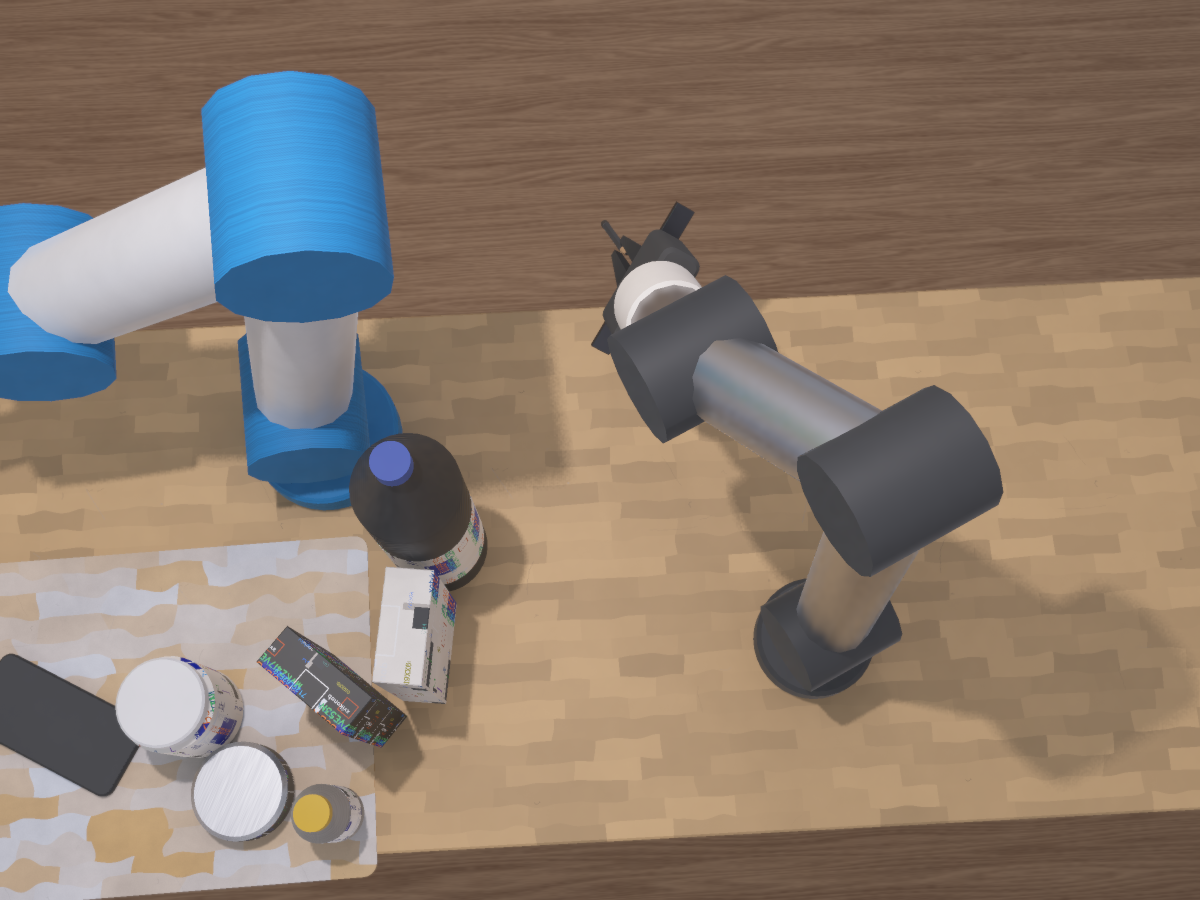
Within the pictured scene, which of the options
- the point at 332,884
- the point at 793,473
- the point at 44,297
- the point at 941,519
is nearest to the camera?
the point at 941,519

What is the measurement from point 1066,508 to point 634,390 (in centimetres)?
56.8

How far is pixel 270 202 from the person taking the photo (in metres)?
0.764

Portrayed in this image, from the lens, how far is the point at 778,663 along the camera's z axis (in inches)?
47.20

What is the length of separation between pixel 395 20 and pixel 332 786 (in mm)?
1604

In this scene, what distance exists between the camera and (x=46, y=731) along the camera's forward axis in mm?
1211

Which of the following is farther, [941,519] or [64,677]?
[64,677]

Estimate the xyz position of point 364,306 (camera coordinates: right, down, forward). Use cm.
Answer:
(-14.9, -9.1, 84.5)

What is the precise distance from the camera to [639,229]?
2237mm

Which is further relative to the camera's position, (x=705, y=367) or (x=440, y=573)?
(x=440, y=573)

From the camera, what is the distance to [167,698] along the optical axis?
1.111 m

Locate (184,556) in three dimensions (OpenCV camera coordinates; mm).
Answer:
(-392, 100, 1262)

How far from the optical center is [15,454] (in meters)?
1.291

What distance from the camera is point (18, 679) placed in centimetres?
122.4

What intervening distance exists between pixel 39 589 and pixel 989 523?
0.897m

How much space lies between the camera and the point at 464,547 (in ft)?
3.734

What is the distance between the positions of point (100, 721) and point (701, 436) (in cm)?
61.4
